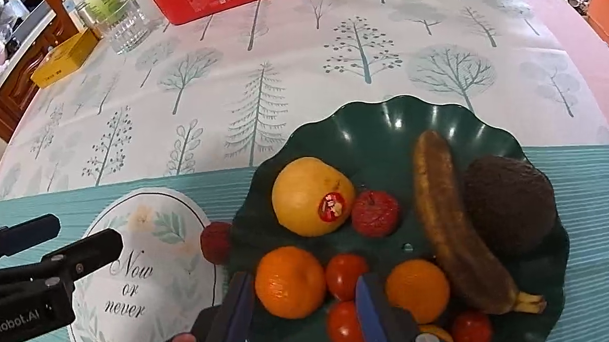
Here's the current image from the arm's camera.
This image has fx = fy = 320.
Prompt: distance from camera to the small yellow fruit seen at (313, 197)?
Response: 20.0 centimeters

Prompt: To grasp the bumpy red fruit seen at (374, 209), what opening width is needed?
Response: 3.1 centimeters

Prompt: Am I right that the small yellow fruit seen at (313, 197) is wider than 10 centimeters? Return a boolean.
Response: false

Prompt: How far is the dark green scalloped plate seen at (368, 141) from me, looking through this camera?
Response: 25.5 centimeters

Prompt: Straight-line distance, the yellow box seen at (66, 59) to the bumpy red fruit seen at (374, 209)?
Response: 71.0 centimeters

